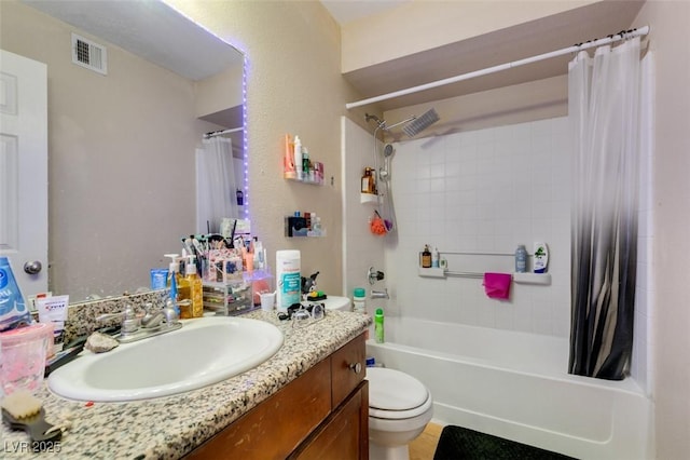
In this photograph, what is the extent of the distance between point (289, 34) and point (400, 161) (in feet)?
4.68

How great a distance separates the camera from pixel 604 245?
145 centimetres

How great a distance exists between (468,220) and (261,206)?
1715mm

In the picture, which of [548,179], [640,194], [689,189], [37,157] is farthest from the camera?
[548,179]

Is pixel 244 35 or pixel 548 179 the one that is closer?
pixel 244 35

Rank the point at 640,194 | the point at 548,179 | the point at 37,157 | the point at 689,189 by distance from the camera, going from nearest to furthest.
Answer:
the point at 37,157, the point at 689,189, the point at 640,194, the point at 548,179

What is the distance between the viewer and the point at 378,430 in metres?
1.12

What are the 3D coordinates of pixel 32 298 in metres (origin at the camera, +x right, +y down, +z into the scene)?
(-0.74, 0.16, 0.70)

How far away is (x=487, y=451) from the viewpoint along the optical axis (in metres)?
1.45

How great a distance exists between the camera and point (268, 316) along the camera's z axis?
995 millimetres

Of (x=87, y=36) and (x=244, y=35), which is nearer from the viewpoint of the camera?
(x=87, y=36)

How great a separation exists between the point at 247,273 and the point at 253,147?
1.85 feet

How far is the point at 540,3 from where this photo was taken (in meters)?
1.46

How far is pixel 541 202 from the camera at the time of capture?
2.13 metres

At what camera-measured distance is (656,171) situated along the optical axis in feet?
4.29

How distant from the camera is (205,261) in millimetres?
1048

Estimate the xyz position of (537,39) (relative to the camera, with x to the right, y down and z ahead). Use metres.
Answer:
(1.08, -1.06, 1.64)

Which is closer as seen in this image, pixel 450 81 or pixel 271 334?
pixel 271 334

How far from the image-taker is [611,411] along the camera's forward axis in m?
1.34

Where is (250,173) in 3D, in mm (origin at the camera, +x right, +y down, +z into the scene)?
(-415, -249, 1294)

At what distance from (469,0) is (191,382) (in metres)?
2.09

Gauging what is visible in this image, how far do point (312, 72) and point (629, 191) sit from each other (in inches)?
68.7

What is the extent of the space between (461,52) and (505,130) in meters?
0.77
